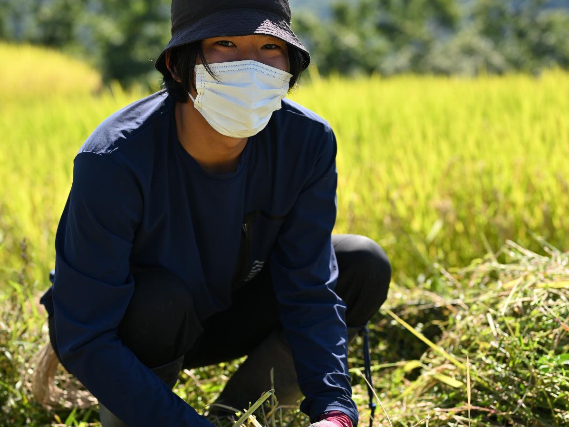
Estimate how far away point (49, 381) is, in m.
2.164
